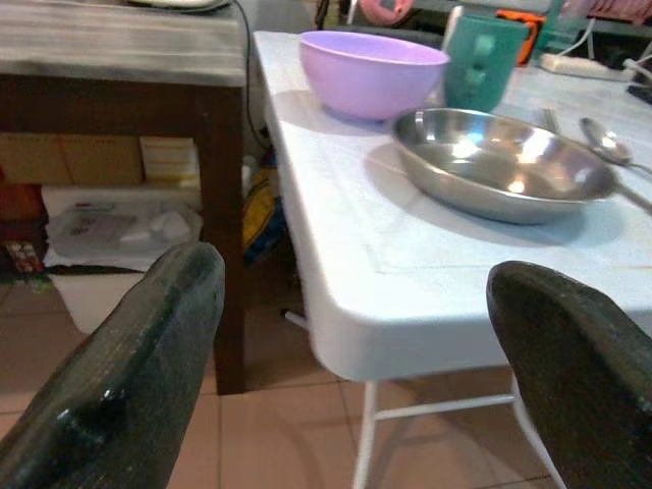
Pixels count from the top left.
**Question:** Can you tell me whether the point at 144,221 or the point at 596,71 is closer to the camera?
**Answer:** The point at 596,71.

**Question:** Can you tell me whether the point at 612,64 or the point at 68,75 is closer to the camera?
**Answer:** The point at 68,75.

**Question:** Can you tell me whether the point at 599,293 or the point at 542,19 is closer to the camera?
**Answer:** The point at 599,293.

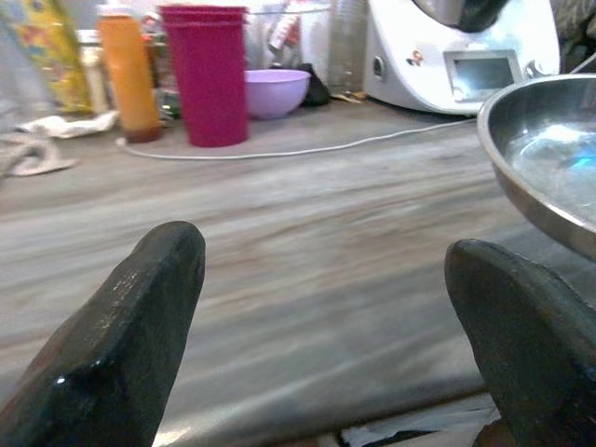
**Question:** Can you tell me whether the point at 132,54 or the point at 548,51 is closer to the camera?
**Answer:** The point at 132,54.

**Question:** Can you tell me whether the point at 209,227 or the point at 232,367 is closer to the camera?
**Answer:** The point at 232,367.

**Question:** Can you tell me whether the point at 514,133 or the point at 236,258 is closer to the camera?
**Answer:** The point at 514,133.

